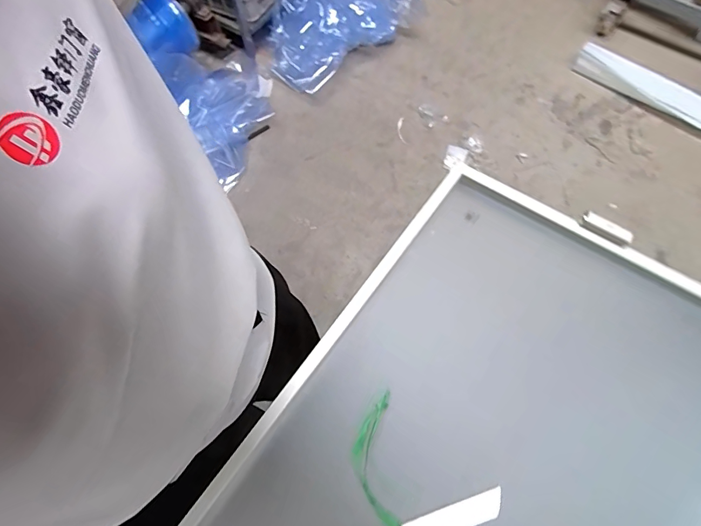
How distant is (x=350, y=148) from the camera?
5.616ft

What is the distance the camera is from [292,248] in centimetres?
150.0

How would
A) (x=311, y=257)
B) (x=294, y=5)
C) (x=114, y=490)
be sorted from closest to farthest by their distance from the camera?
1. (x=114, y=490)
2. (x=311, y=257)
3. (x=294, y=5)

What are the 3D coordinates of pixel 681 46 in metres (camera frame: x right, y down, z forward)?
(1.462, -0.959, 1.842)

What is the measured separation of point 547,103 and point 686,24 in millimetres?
678

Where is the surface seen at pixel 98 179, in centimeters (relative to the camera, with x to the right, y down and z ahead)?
(-12.7, -4.2, 20.9)

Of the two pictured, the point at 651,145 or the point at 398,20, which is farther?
the point at 398,20

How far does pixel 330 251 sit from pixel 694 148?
1.45 m

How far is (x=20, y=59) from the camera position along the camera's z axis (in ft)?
0.59

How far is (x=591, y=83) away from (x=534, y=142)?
47.7 centimetres

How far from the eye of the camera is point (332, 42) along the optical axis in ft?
5.50

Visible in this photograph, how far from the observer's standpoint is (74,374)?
0.20 meters

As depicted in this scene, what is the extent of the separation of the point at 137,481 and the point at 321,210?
127.0cm

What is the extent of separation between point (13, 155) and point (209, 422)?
0.27 meters

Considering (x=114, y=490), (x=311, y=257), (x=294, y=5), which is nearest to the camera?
(x=114, y=490)

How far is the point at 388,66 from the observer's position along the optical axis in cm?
187.3

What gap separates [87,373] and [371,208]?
1.46 metres

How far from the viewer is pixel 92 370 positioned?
0.683ft

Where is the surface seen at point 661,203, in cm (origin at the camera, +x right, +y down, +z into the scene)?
(114.6, -21.8, 153.4)

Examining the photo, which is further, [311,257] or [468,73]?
[468,73]

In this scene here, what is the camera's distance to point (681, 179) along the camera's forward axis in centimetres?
153.4

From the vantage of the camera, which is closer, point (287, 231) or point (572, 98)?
point (287, 231)

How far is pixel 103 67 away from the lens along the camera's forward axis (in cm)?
22.4
